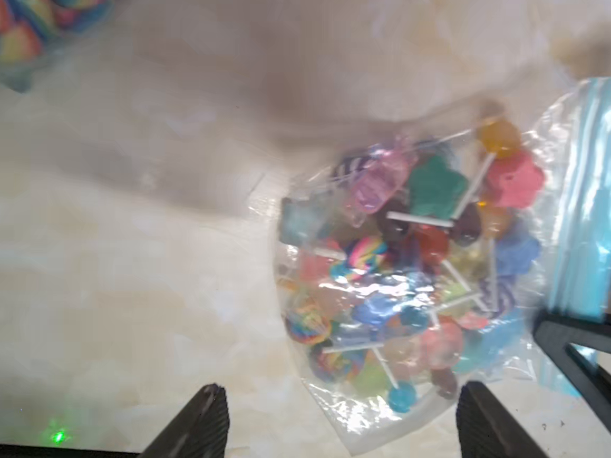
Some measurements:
On the wrist camera, does the arm need to shift up or down to be pointed dead at the ziploc bag seen at (458, 226)? Use a full sentence.
In this camera frame, the fingers aim at the ziploc bag seen at (458, 226) once they move up.

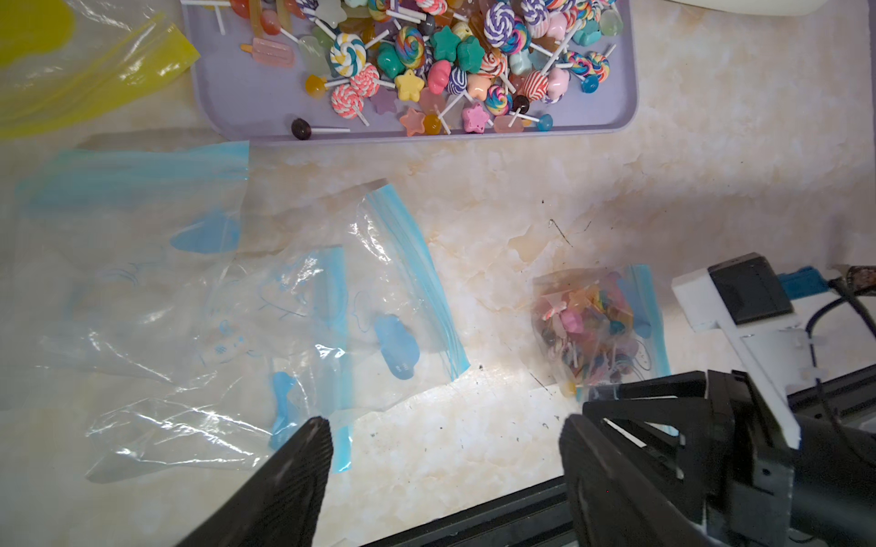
On the wrist camera, does the arm need to shift up or down to be pointed dead at the blue zip strip seen at (384, 200)? Use a full sentence.
In this camera frame, the fingers aim at the blue zip strip seen at (384, 200) once they move up.

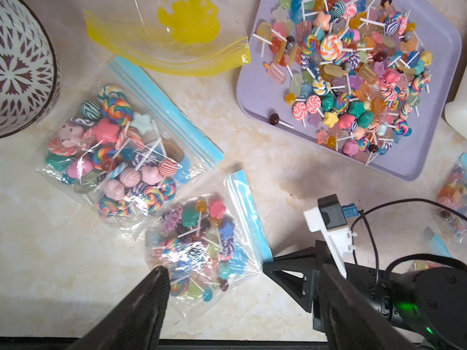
On the wrist camera, does the arm need to shift up or down to be pointed dead at the lilac tray seen at (261, 94)? Use a full sentence.
In this camera frame, the fingers aim at the lilac tray seen at (261, 94) once they move up.

